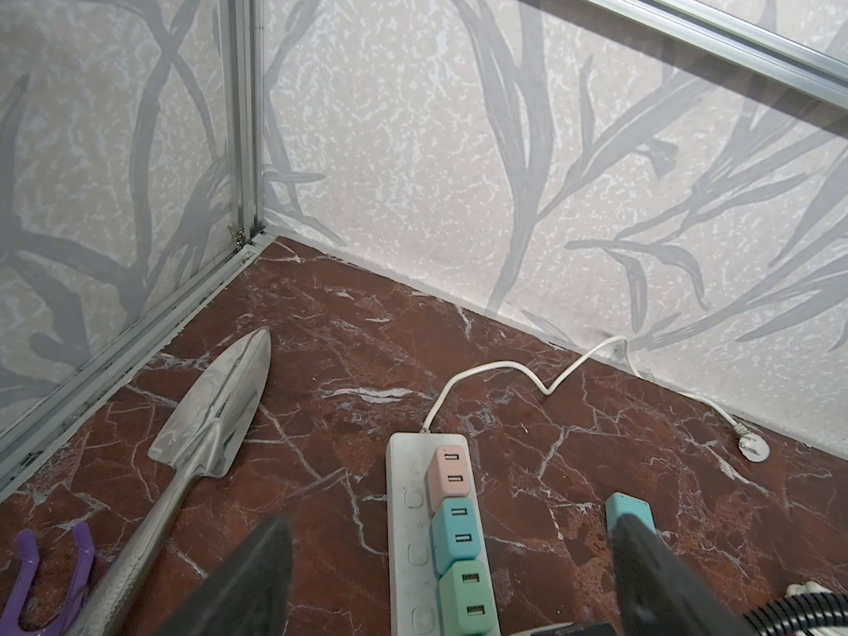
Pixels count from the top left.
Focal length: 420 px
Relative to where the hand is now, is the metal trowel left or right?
left

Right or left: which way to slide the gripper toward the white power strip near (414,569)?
left

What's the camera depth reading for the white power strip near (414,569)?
around 32.8 centimetres

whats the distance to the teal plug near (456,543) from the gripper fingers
around 24.3 centimetres

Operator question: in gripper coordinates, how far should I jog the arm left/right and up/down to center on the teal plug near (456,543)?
right 0.3 centimetres / down 20.0 centimetres

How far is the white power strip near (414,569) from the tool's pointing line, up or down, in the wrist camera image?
down 23.6 centimetres

